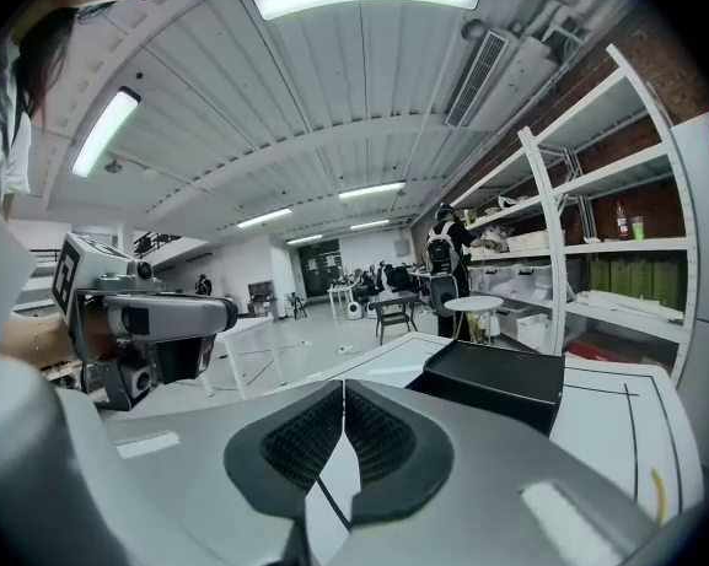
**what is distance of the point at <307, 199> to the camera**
387.3 cm

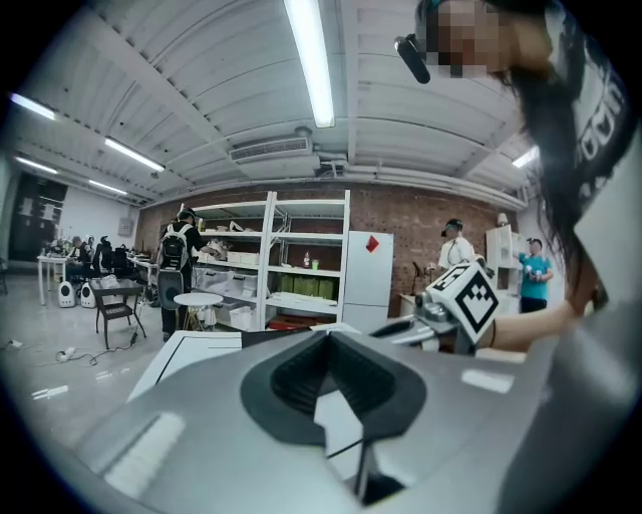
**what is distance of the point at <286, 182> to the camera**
249.5 cm

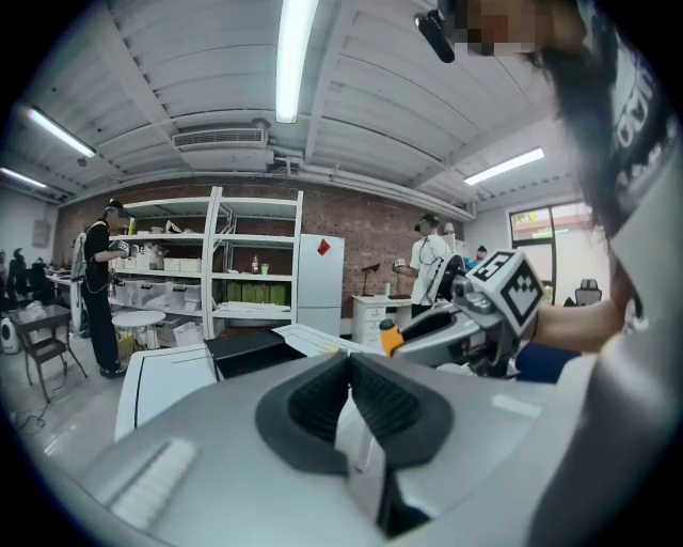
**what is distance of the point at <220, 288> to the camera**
193.1 cm

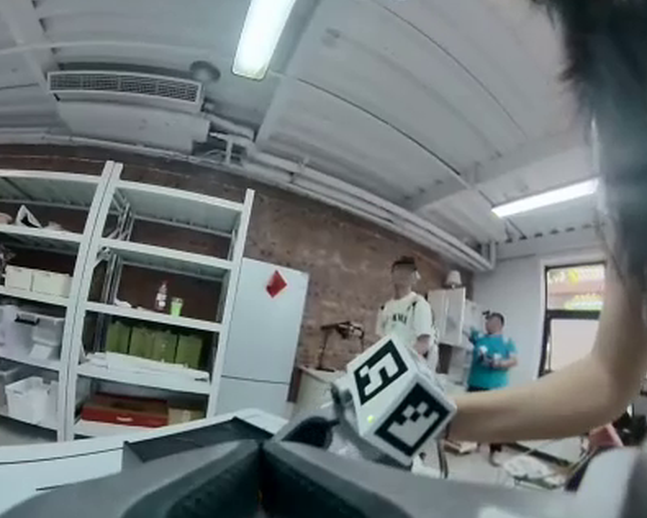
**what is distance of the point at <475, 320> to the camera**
347.2 cm

